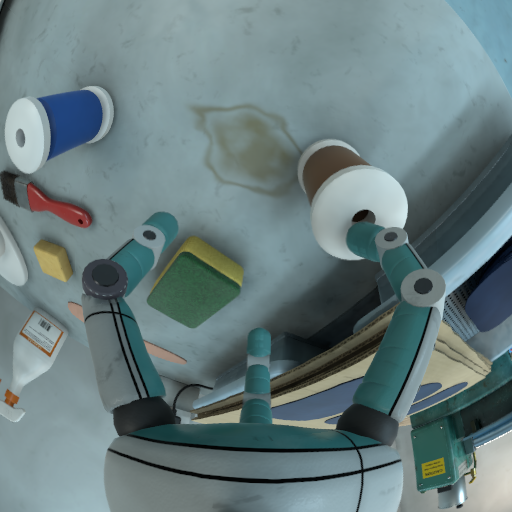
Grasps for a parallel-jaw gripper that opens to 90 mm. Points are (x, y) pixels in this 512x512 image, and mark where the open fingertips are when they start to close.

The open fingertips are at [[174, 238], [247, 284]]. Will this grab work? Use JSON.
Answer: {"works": true}

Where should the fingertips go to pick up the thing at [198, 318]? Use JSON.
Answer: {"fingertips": [[175, 243], [242, 285]]}

